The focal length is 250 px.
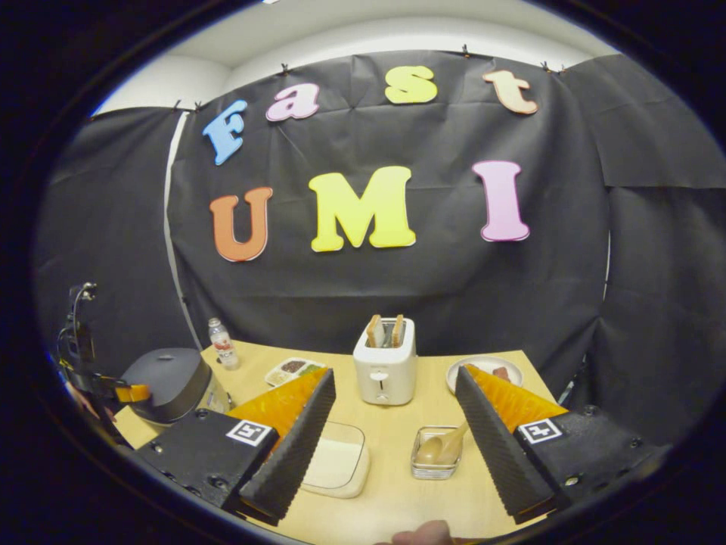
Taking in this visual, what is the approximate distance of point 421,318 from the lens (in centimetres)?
77.8

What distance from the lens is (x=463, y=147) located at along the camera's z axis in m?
0.682

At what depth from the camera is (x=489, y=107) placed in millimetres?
617

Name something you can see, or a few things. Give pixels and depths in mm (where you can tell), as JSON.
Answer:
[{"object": "holder", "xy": [435, 456], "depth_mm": 253}, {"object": "cooker", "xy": [169, 381]}, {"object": "white toaster", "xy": [385, 362], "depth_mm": 453}, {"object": "rice box", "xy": [336, 462]}]

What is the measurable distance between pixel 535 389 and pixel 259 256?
1013mm

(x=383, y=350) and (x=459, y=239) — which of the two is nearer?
(x=383, y=350)

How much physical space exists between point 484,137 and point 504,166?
150 mm

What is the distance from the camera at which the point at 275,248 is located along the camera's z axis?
85.4cm

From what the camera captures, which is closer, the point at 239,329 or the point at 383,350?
the point at 383,350

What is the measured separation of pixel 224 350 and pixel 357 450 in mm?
511

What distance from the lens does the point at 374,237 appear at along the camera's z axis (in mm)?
790

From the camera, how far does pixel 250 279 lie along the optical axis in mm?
885

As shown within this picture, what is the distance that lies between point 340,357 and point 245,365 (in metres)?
0.332

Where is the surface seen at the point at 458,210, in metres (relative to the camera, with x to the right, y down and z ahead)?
(0.301, -0.230, 0.711)

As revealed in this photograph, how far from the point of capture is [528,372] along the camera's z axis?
48.9cm

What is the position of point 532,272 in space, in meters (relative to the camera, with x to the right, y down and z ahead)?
(0.569, -0.005, 0.676)

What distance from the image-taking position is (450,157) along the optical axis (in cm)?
70.0

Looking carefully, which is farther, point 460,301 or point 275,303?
point 275,303
